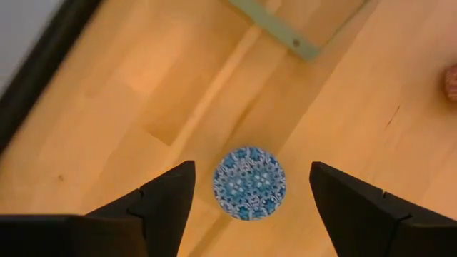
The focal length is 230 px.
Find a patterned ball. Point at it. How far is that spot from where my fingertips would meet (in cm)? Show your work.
Where the fingertips would meet: pixel (252, 171), depth ≈ 11.0 cm
Patterned ball: pixel (250, 177), depth ≈ 19.6 cm
Ahead = object depth - fingertip depth = 19.6 - 11.0 = 8.6 cm
Right of the fingertips ≈ 0.6 cm
Down from the fingertips ≈ 2.0 cm
Straight-line distance = √(ahead² + right² + down²) = √(8.6² + 0.6² + 2.0²) = 8.8 cm
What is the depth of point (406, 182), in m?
0.228
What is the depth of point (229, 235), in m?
0.234
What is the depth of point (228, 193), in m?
0.199
